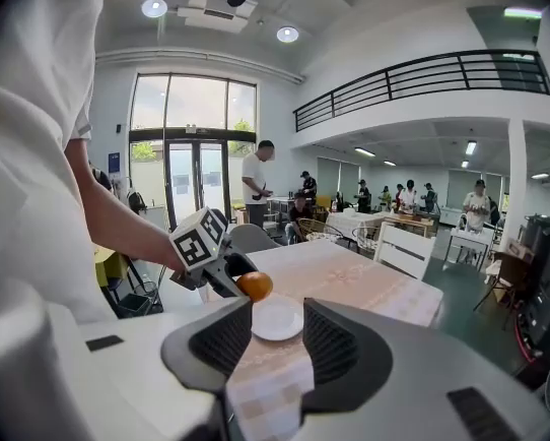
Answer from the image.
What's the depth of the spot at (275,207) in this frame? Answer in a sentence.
The depth is 4.10 m.
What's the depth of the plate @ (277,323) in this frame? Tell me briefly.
Approximately 0.34 m.
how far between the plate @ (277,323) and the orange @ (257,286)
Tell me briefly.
Estimated: 0.15 m.
